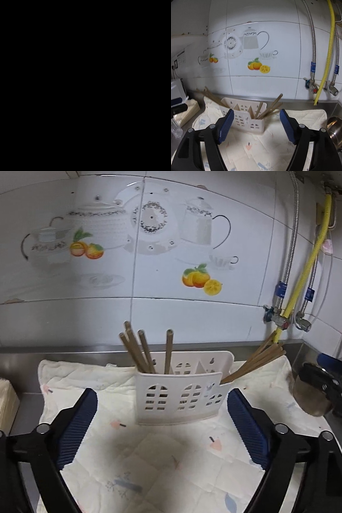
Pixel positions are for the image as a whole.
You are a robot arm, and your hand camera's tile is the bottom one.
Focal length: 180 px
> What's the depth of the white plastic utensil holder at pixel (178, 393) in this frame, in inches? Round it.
The camera is 12 inches from the white plastic utensil holder at pixel (178, 393).
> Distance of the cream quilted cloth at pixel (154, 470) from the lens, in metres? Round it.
That's 0.26 metres.
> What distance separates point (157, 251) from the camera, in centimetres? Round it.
I'd estimate 32 centimetres.
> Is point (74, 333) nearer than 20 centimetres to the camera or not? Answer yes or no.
no
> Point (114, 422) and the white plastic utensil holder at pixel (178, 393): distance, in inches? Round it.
Looks like 6 inches.
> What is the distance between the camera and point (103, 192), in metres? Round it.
It's about 0.23 metres away.
